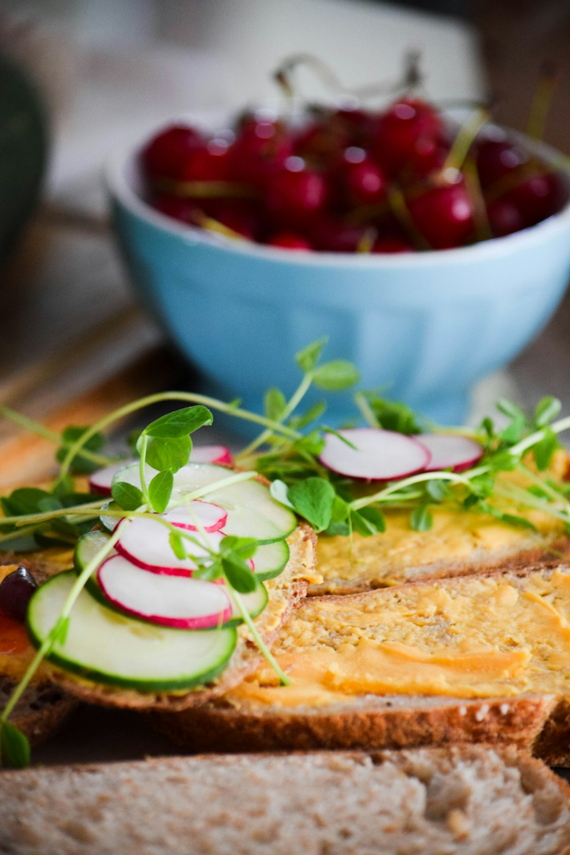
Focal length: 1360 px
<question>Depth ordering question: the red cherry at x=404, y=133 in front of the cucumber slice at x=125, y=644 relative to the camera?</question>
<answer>no</answer>
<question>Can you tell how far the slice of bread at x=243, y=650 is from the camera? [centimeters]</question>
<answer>Its depth is about 30.6 centimeters.</answer>
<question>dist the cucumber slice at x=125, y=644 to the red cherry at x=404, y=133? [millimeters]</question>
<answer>229 millimeters or so.</answer>
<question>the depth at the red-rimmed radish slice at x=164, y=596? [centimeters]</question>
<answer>29.5 centimeters from the camera.</answer>
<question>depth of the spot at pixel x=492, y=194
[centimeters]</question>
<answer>I'd say 47.4 centimeters.</answer>
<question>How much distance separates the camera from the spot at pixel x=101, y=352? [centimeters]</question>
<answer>Approximately 53.2 centimeters.</answer>
